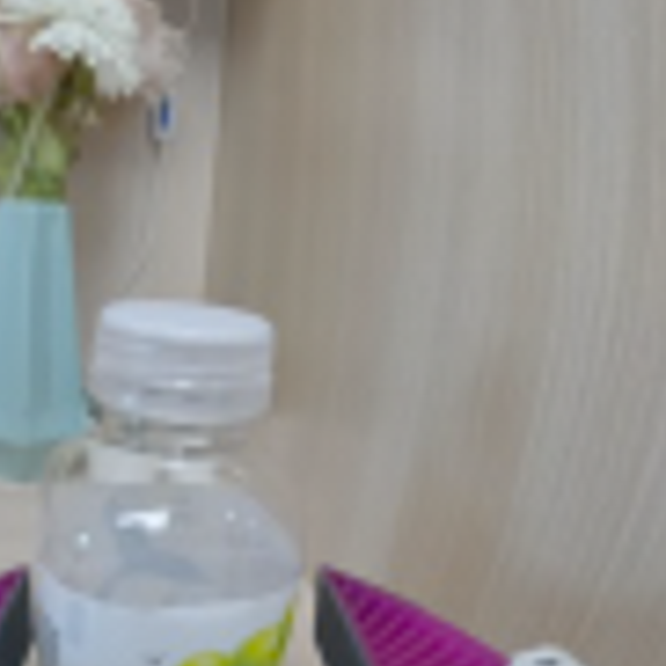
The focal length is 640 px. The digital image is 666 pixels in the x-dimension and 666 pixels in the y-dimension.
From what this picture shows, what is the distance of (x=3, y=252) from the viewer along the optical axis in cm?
38.4

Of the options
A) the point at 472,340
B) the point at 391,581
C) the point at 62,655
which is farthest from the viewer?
the point at 391,581

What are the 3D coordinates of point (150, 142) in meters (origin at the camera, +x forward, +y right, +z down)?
(0.556, -0.163, -0.177)

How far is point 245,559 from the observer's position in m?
0.13

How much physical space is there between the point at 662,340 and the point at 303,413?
25.5 cm

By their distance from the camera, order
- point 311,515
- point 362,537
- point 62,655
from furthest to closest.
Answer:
point 311,515 > point 362,537 > point 62,655

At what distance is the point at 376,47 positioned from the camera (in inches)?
12.45

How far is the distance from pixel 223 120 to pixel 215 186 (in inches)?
2.49

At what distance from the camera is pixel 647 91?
0.17 m

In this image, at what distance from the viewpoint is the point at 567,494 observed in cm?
19.9

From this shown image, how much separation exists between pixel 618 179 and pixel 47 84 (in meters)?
0.37

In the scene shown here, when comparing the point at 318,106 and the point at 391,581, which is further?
the point at 318,106

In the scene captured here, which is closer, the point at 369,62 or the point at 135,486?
the point at 135,486

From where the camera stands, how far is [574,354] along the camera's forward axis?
0.20m

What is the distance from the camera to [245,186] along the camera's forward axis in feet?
1.67

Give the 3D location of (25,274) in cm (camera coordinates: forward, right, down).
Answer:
(38.7, -20.0, -3.9)

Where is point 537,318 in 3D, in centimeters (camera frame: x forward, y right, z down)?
(21.8, 7.3, -0.5)

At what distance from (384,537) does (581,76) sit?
21.7 centimetres

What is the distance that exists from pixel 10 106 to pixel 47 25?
0.275 ft

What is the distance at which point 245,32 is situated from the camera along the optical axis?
0.52 meters

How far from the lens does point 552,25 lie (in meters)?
0.20

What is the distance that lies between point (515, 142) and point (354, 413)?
6.54 inches

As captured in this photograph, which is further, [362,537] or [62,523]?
[362,537]
